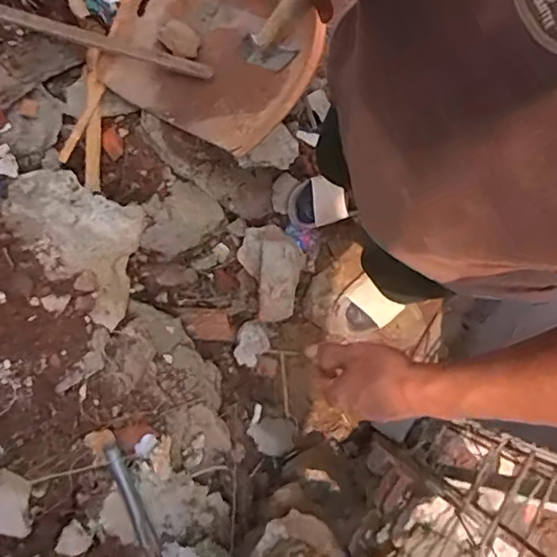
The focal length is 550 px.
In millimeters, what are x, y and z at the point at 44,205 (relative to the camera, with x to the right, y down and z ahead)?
(-431, -136, 1025)

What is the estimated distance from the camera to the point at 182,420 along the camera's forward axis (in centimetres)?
108.2

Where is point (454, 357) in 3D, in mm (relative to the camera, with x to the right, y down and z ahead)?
(397, 176, 1243)

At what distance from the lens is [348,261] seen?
1251 mm

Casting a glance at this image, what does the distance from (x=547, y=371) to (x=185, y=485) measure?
0.855 metres

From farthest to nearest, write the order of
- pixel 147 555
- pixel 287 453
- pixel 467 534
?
pixel 287 453 > pixel 147 555 > pixel 467 534

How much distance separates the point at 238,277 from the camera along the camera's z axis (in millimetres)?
1239

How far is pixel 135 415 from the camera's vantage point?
101.4cm

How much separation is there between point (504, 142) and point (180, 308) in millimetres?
953

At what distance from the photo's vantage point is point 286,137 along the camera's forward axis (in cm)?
118.7

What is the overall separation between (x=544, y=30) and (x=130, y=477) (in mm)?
917

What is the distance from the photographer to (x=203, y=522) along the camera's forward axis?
1057mm

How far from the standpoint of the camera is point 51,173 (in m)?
1.050

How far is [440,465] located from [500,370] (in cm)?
89.8

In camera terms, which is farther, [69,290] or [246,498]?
[246,498]

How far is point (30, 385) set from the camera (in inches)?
35.72

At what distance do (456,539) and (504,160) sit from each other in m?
0.724

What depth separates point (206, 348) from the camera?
119.7 centimetres

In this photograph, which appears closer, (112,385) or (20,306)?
(20,306)

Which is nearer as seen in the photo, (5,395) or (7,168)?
(5,395)

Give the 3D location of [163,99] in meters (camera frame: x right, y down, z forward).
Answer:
(-0.239, -0.373, 1.134)

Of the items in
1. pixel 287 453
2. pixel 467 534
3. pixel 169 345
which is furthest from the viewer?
pixel 287 453

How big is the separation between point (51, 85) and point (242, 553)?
1.020 metres
